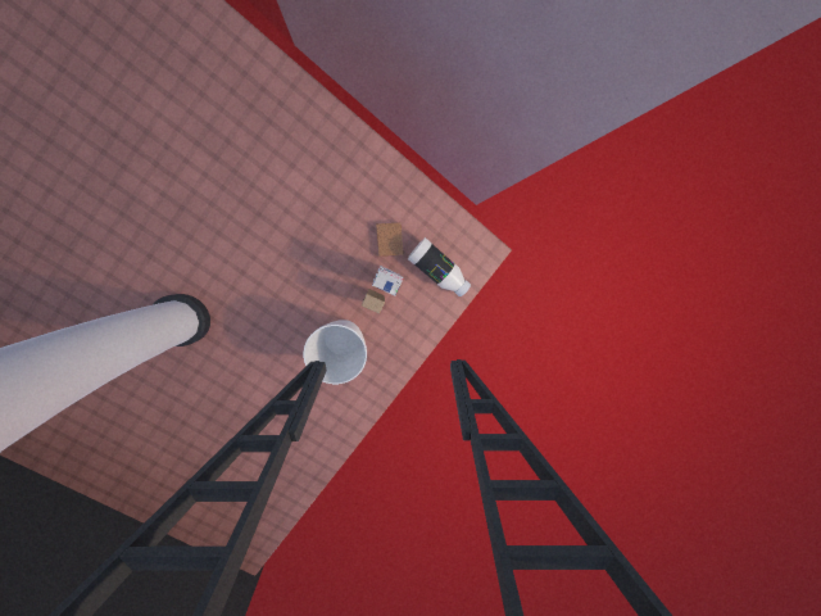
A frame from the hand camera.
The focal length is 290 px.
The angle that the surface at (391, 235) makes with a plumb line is 90°.
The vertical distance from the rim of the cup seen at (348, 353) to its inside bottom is 9.4 cm.
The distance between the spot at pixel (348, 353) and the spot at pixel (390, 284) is 18.6 cm.
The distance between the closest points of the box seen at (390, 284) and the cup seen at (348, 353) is 7.4 cm.
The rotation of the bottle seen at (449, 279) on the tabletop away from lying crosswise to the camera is 40°.
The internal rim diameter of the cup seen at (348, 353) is 9.2 cm.
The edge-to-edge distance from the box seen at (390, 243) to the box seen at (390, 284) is 1.6 cm.
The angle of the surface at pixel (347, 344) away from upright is 90°.
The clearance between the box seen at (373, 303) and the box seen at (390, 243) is 6.1 cm.
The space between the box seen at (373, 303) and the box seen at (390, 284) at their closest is 1.7 cm.
